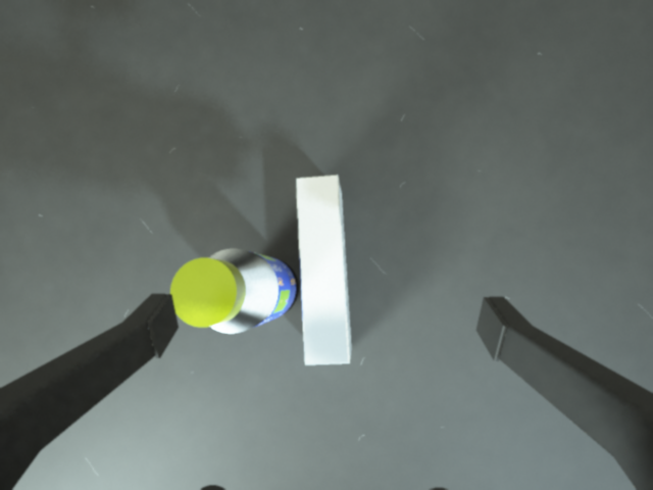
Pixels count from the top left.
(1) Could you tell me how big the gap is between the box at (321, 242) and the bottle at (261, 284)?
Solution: 10 millimetres
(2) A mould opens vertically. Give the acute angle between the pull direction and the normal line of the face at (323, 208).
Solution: 0°
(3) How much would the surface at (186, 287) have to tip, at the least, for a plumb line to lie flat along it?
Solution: 90°
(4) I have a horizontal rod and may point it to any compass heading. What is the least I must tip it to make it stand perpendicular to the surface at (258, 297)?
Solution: 22°
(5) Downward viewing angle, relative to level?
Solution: 82°
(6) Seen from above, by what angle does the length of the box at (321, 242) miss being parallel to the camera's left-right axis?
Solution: 87°
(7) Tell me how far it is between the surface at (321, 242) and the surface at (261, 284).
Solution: 54 millimetres
